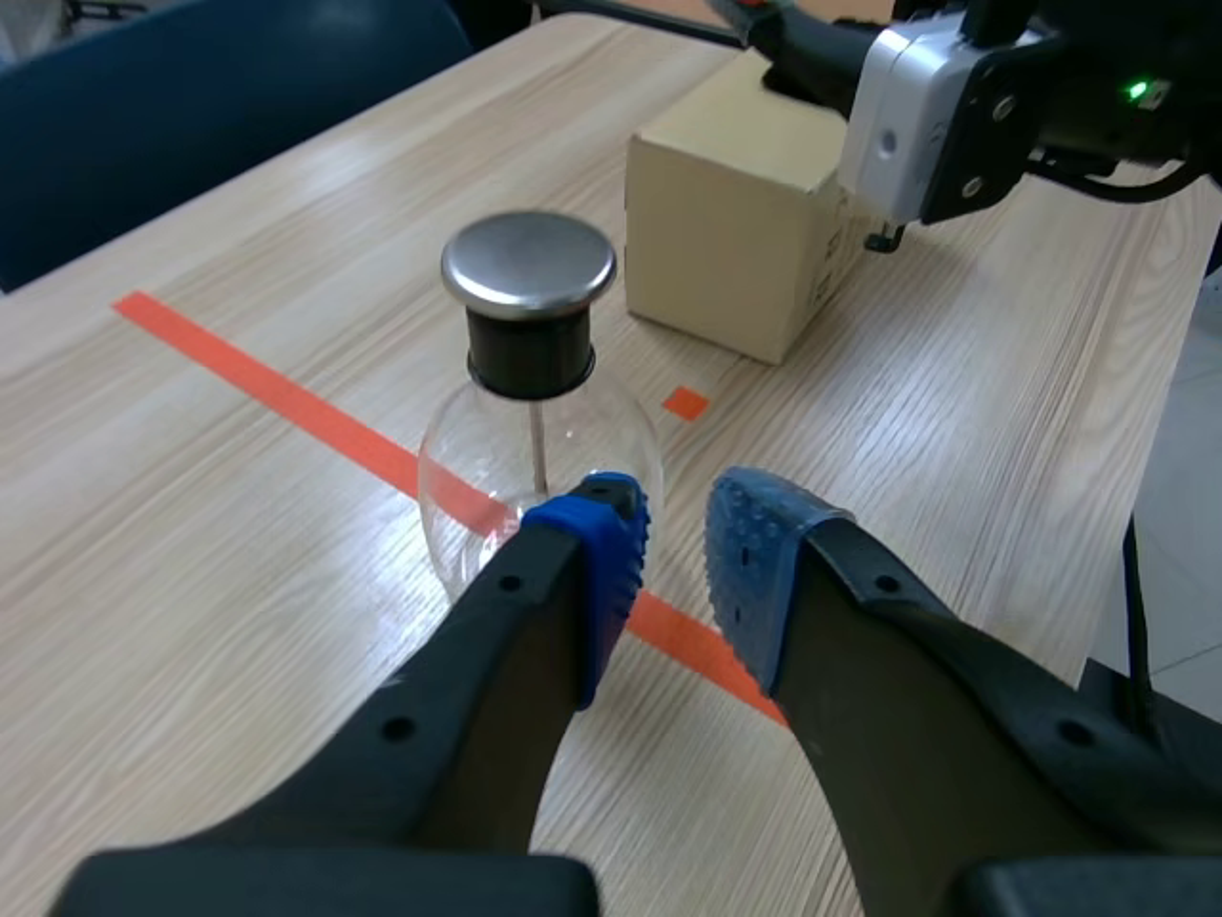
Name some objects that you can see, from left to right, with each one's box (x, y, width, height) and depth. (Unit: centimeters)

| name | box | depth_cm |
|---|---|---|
| dark blue chair | [0, 0, 472, 290] | 50.1 |
| glass bottle with lid | [418, 212, 245, 386] | 23.4 |
| beige cardboard box | [624, 52, 247, 311] | 35.7 |

